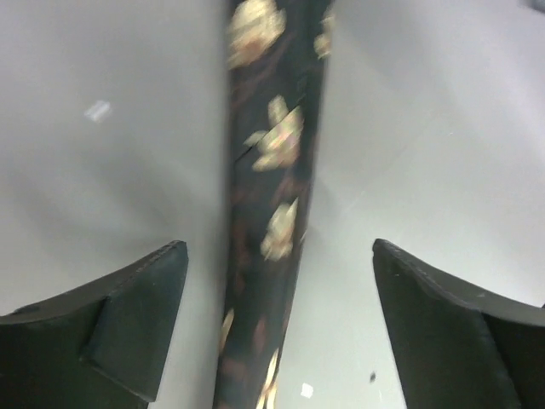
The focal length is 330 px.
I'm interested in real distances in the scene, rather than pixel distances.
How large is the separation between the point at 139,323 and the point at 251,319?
0.228 ft

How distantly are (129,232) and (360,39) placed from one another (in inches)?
5.72

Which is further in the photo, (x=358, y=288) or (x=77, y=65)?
(x=358, y=288)

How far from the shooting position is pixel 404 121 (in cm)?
18.3

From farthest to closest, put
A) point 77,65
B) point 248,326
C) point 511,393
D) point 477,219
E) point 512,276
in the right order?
point 512,276, point 477,219, point 248,326, point 77,65, point 511,393

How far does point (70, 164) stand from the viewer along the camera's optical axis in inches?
5.38

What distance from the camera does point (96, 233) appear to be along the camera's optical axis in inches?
5.72

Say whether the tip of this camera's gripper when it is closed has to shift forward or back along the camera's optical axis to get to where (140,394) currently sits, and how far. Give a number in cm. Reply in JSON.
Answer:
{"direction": "back", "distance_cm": 4.8}

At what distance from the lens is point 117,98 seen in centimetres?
13.7

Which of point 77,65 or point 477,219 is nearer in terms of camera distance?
point 77,65

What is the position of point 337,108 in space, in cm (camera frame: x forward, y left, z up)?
(16.9, -3.1, 4.9)

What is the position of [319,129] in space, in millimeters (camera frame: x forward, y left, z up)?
(167, -21, 38)

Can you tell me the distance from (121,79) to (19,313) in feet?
0.33

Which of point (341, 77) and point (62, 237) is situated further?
point (341, 77)

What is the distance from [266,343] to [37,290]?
0.346 ft

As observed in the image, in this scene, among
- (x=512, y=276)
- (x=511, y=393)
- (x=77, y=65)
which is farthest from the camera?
(x=512, y=276)

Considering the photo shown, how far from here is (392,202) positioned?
0.628 ft

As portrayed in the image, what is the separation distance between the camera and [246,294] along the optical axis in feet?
0.52

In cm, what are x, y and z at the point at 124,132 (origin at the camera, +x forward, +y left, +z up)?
(14.1, 6.5, 3.1)

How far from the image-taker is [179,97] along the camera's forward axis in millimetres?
145

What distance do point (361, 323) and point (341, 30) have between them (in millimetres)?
164

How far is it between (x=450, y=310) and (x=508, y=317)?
1.6 centimetres

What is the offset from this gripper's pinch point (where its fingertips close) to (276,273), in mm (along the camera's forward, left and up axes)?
(11, 1, -13)

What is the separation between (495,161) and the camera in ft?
0.69

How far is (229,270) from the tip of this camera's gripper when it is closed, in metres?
0.03

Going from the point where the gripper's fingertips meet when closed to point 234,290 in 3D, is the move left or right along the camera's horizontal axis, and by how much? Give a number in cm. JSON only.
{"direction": "left", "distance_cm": 2.1}

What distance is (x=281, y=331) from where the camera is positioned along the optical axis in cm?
16.9
